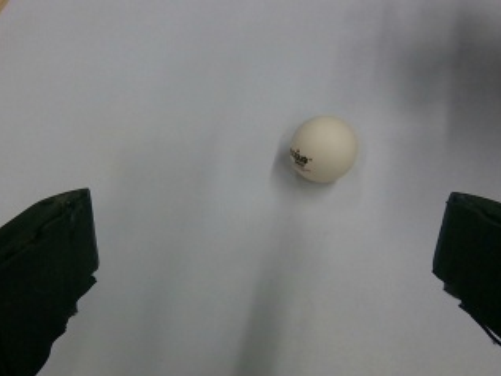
- Would you mind estimating how wide the ball is? Tell me briefly.
- The ball is roughly 3.8 cm across.
